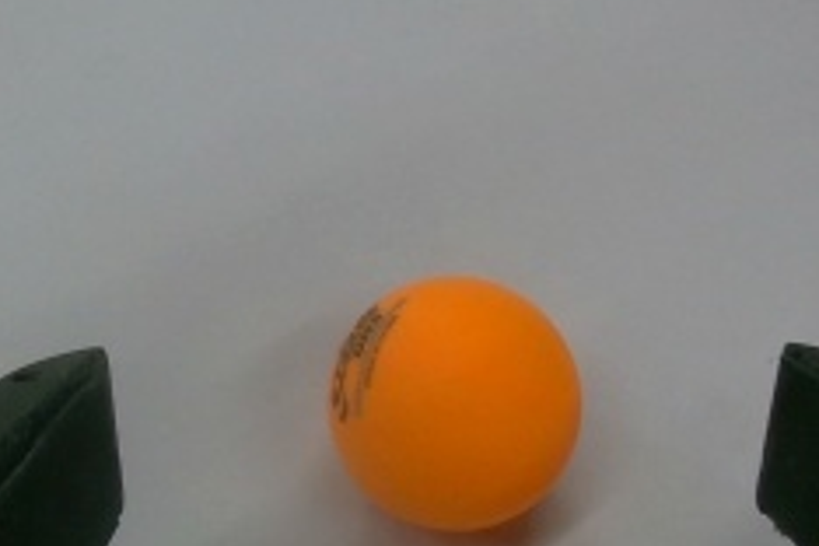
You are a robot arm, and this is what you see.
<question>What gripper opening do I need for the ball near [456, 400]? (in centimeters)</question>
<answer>3.7 centimeters</answer>
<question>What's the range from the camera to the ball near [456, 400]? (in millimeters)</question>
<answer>106 millimeters</answer>
